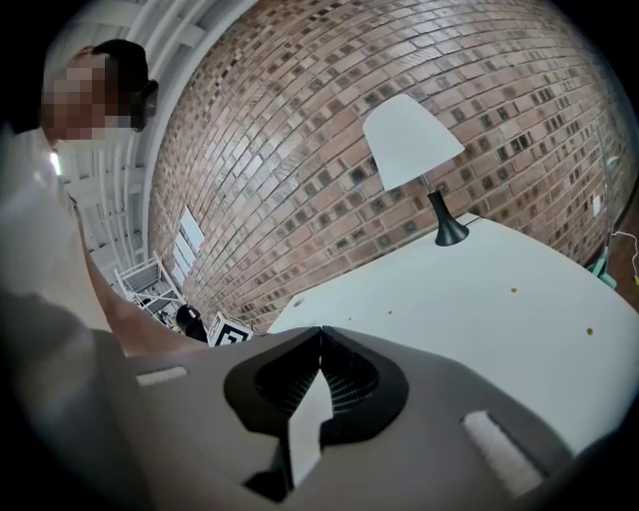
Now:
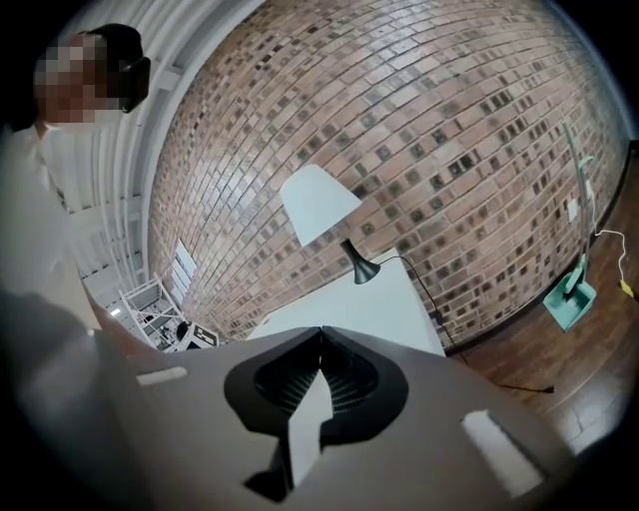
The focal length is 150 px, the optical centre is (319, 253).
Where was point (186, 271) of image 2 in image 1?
[190, 246]
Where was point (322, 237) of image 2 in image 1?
[389, 194]
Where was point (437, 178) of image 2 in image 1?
[503, 150]
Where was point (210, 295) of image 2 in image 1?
[218, 274]
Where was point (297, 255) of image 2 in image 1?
[350, 216]
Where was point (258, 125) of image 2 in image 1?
[313, 67]
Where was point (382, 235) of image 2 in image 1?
[456, 198]
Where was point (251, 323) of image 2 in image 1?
[268, 307]
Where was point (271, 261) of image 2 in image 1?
[311, 226]
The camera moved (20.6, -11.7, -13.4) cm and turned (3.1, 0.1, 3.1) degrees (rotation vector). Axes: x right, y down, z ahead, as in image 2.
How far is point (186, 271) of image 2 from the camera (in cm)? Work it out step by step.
Same point in image 1: (190, 246)
Lens distortion: too large to triangulate
Depth ≈ 113.6 cm
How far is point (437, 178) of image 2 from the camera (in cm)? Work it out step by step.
Same point in image 1: (503, 150)
Lens distortion: too large to triangulate
Depth ≈ 39.2 cm
